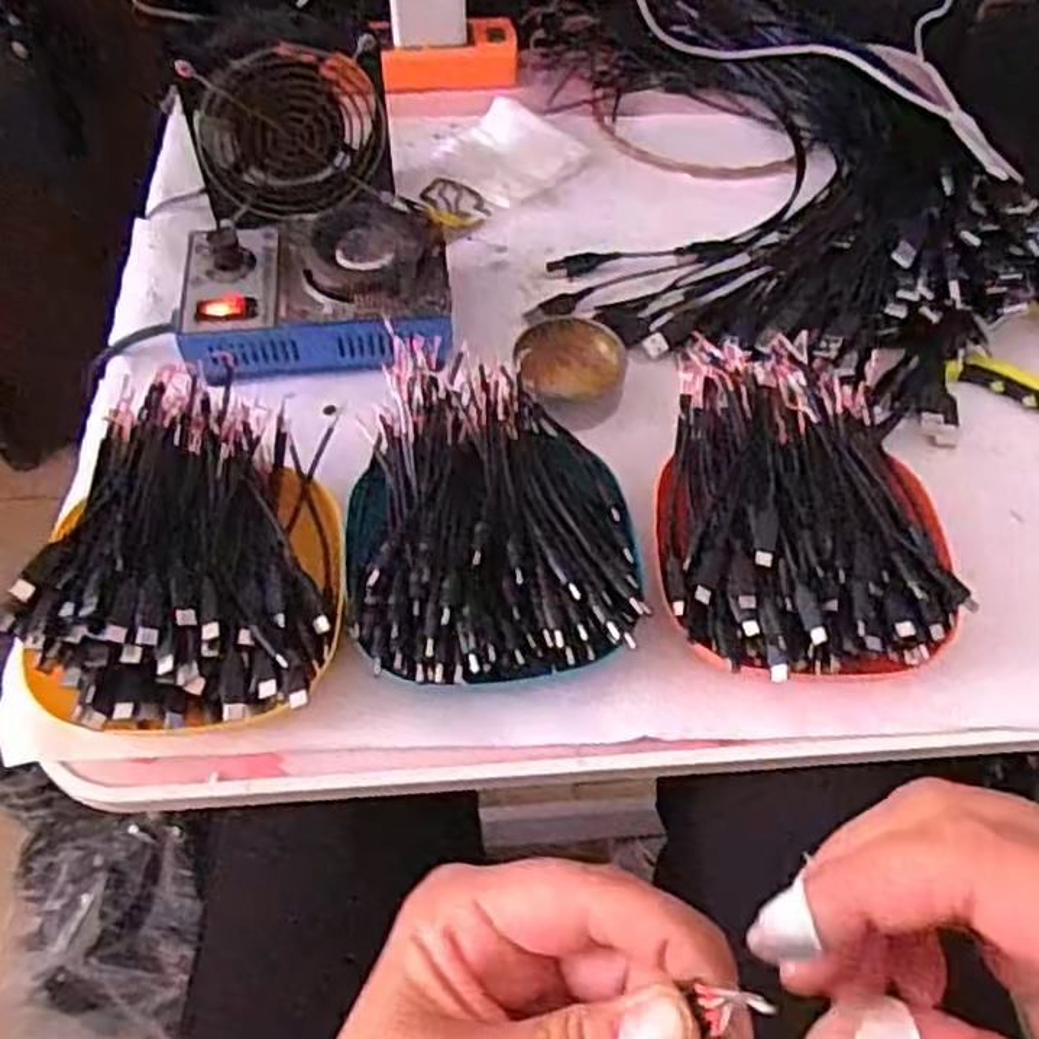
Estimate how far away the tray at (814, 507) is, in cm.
46.0
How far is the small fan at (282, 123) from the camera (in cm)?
58.9
